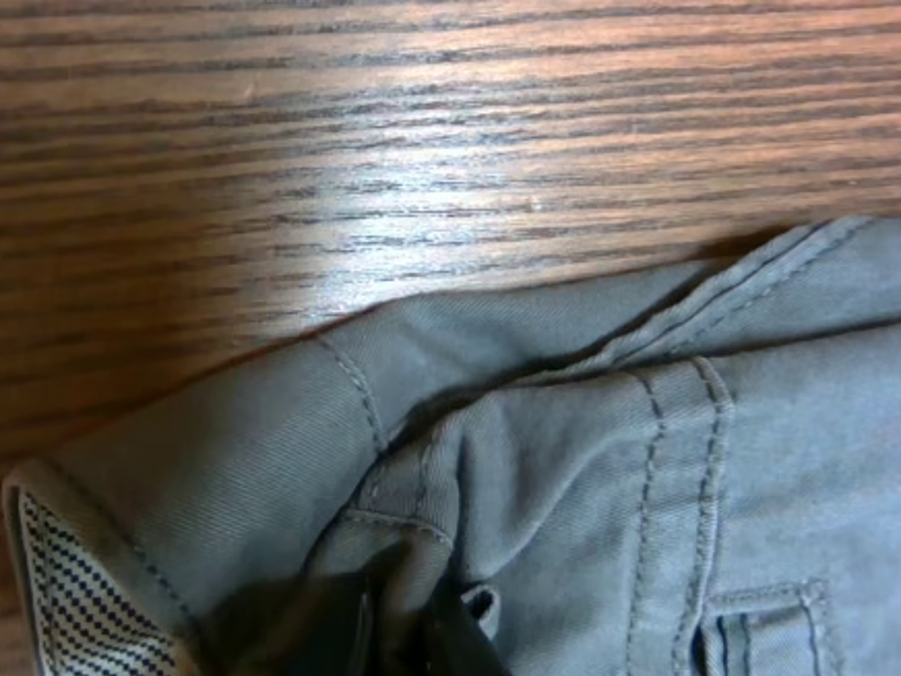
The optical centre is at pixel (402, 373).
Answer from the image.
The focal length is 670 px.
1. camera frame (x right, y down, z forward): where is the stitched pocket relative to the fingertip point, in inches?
(2.6, 0.5, 0.8)
